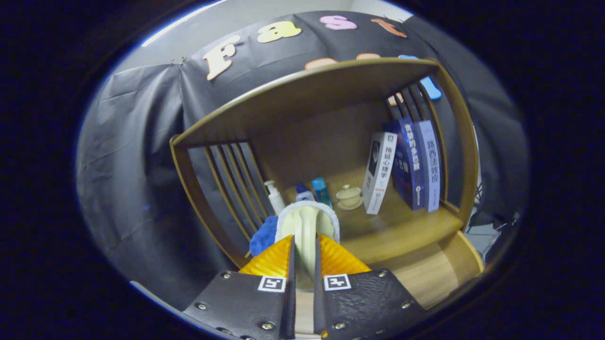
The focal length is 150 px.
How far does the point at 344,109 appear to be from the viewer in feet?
1.596

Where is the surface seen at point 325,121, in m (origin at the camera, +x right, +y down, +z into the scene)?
(0.067, -0.221, 0.507)

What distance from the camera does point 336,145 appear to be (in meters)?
0.526

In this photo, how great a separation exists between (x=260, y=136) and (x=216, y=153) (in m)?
0.214

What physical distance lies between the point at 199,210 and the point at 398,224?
0.456 meters

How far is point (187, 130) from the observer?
20.6 cm

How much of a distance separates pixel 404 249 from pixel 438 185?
0.192 meters

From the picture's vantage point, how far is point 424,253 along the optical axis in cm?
19.8

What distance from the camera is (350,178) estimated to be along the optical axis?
548 mm

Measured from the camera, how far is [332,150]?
20.95 inches

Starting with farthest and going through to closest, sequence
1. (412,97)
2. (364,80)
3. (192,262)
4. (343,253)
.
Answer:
(192,262) > (412,97) > (364,80) > (343,253)

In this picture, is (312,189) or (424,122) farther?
(312,189)

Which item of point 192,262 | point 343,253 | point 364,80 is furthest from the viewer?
point 192,262

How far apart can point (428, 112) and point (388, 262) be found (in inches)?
14.84

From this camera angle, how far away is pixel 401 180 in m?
0.406

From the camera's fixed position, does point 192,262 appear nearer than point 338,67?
No

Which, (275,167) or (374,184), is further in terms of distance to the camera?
(275,167)

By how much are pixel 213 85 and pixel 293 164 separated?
635 mm

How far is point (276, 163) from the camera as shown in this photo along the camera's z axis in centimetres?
56.7

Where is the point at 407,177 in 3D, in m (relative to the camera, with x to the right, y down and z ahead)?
(0.264, 0.003, 0.343)

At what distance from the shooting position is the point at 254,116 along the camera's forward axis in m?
0.311

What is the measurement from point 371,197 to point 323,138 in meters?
0.280

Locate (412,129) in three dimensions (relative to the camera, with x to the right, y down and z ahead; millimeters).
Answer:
(244, -124, 279)
